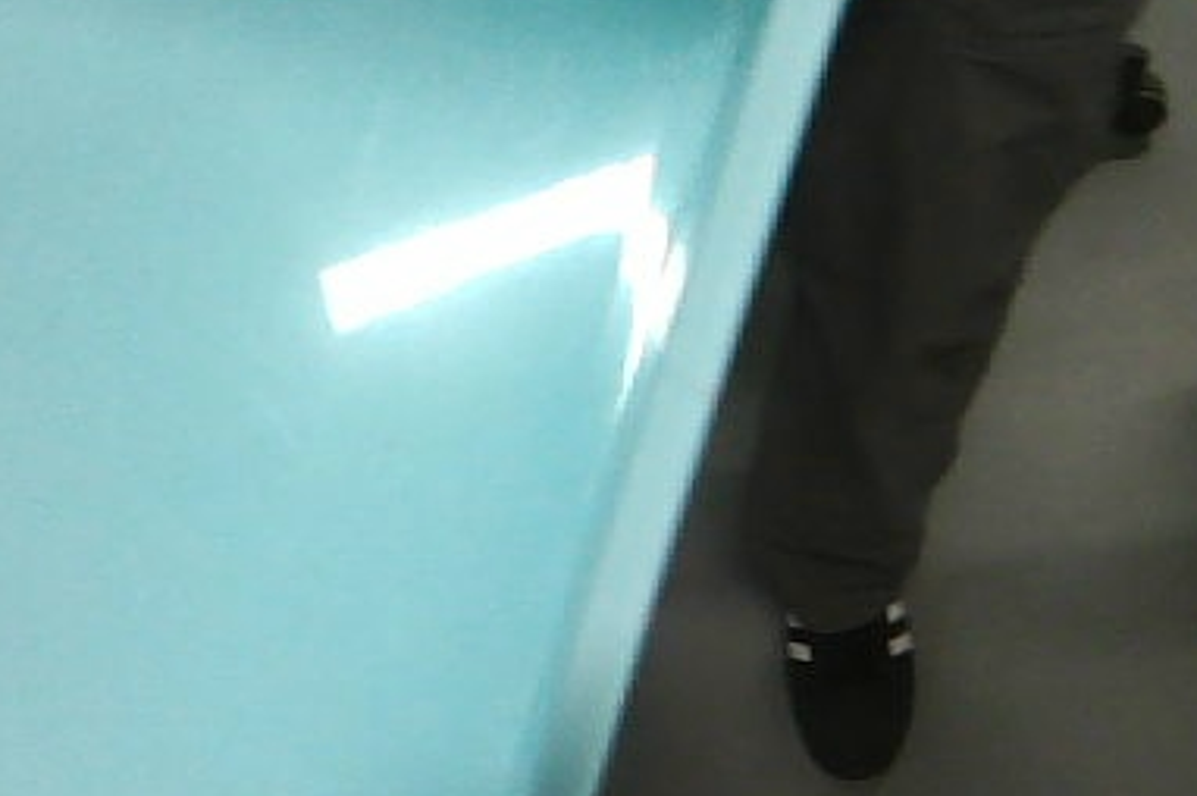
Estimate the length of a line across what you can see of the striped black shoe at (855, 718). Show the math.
Actual size ≈ 11.8 cm
Endpoints: (845, 631), (863, 777)
Size in pixels = sqrt((863 - 845)^2 + (777 - 631)^2) = 147 px
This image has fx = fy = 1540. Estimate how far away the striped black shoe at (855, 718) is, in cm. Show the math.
Depth = focal length * actual size / size in pixels = 1540 * 11.8 / 147 = 123.6 cm
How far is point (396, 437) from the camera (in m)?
0.189
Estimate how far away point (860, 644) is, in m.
1.260
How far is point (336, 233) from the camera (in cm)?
19.1
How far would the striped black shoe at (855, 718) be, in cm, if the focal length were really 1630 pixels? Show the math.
Depth = focal length * actual size / size in pixels = 1630 * 11.8 / 147 = 130.8 cm
